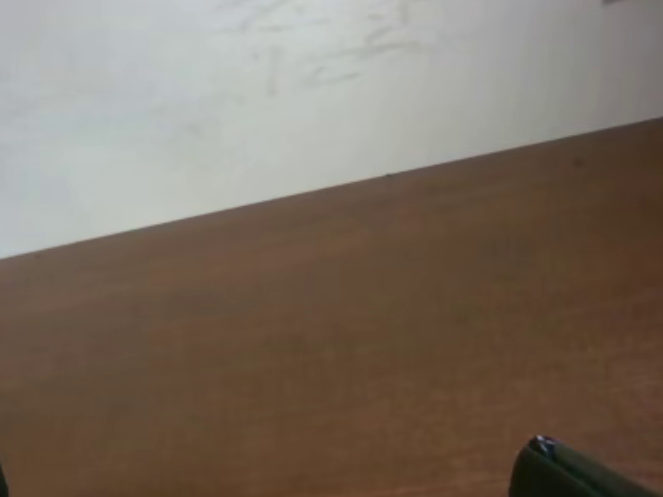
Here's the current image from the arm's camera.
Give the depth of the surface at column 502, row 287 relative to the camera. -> 418 millimeters
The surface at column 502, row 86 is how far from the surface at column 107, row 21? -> 401 millimeters
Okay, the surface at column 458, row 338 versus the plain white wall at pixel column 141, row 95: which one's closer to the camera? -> the surface at column 458, row 338
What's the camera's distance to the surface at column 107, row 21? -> 519 millimeters
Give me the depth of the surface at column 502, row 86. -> 599 millimeters
